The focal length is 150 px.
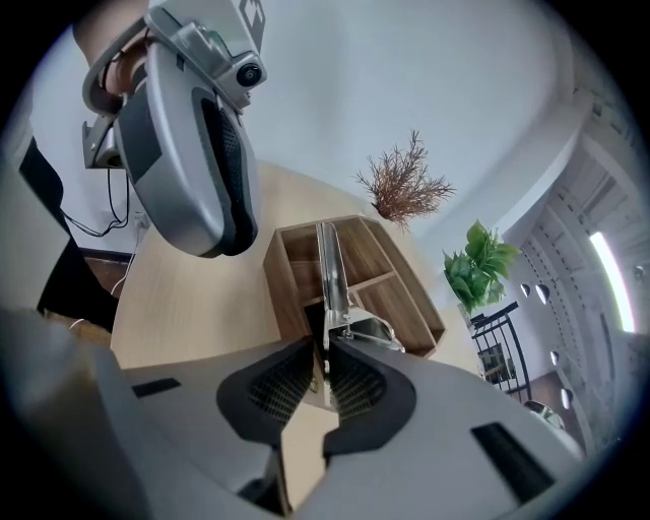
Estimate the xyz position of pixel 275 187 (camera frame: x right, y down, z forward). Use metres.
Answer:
(-0.127, -0.193, 0.371)

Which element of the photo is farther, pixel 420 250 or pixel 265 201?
pixel 420 250

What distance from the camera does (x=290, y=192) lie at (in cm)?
39.3

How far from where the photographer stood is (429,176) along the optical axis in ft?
2.083

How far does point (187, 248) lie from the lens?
0.149 ft

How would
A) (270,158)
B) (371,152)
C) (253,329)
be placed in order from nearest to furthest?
(253,329)
(270,158)
(371,152)

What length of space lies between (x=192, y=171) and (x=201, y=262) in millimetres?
186

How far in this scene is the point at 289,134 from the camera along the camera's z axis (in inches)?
15.84

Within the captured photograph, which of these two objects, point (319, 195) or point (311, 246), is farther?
point (319, 195)

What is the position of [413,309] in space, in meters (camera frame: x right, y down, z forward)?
(0.096, 0.052, 0.147)

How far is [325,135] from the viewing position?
16.87 inches

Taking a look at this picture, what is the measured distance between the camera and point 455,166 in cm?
59.4

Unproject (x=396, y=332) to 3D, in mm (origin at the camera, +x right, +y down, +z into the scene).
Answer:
(84, 84, 160)

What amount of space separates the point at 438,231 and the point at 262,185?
1.235 m

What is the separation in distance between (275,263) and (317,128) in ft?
1.598

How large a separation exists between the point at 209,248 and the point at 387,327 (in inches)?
4.56

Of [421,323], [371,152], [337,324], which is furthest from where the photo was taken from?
[371,152]

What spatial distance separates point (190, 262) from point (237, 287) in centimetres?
7.3

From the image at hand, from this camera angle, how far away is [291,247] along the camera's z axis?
20.6 cm

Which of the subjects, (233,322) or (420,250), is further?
(420,250)

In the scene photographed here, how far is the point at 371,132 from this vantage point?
0.440 m

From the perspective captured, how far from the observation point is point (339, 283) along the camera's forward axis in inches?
4.84

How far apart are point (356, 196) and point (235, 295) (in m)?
0.650
